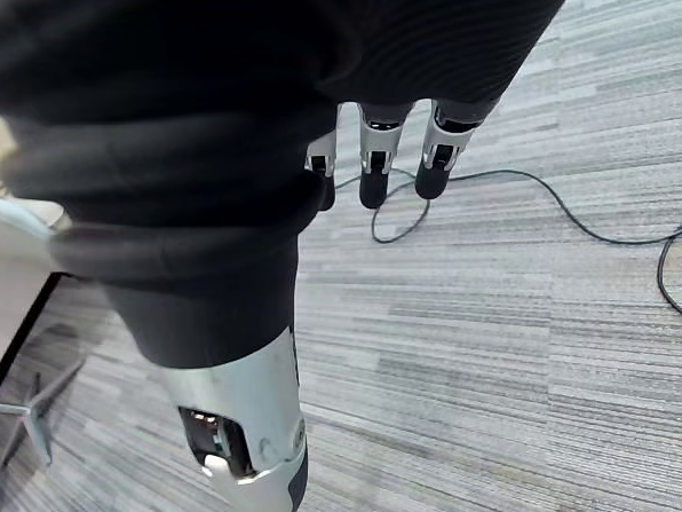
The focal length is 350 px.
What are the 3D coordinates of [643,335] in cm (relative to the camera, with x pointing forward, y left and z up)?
(49.2, -42.8, -11.2)

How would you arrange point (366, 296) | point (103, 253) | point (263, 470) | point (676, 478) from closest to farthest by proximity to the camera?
point (103, 253)
point (263, 470)
point (676, 478)
point (366, 296)

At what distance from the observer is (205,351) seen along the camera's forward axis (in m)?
0.063

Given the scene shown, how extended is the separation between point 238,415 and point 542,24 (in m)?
0.097

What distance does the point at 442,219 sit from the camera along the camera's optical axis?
2.489ft

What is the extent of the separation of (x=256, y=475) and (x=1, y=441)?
1.959 metres

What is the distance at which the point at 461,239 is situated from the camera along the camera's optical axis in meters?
0.711

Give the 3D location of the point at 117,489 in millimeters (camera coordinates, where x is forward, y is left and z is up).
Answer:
(865, 583, -608)

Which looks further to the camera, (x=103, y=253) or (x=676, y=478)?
(x=676, y=478)

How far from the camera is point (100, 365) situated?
3.928 ft

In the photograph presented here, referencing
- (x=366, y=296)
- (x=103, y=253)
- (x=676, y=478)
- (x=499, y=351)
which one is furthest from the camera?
(x=366, y=296)

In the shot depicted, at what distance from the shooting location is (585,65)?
75.9 cm

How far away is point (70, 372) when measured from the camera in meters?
1.285

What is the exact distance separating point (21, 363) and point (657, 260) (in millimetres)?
2280

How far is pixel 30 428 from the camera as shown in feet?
3.874

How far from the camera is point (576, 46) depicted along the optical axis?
79.6cm

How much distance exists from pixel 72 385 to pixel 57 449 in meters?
0.225

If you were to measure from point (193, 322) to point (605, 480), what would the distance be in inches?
23.55

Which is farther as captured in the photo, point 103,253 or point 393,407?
point 393,407

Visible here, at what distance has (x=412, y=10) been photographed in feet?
0.181

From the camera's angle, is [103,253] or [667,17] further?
[667,17]

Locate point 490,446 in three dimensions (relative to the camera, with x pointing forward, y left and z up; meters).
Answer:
(0.516, -0.224, -0.285)

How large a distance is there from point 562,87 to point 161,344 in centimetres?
94.6
